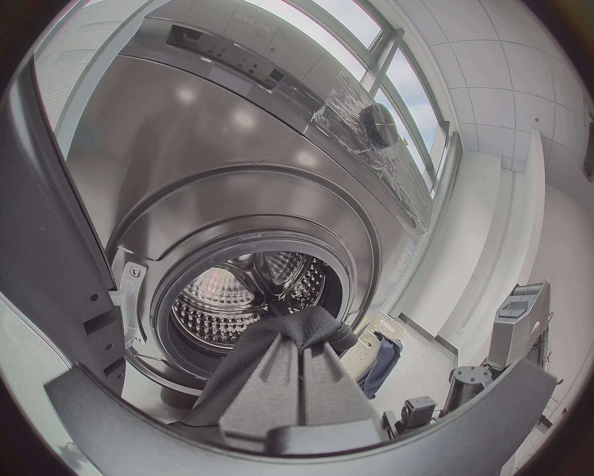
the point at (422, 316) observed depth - 165.0 cm
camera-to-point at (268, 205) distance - 16.2 cm
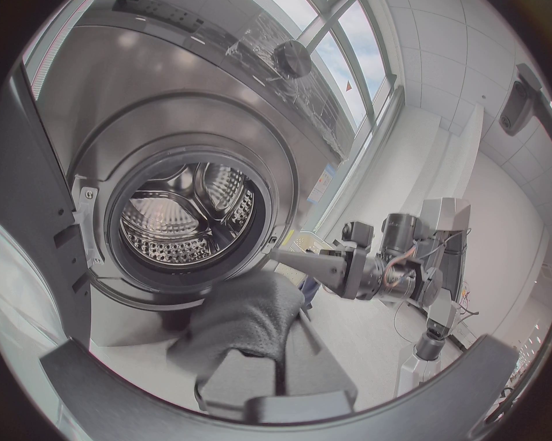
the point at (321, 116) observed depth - 24.2 cm
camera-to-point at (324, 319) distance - 83.5 cm
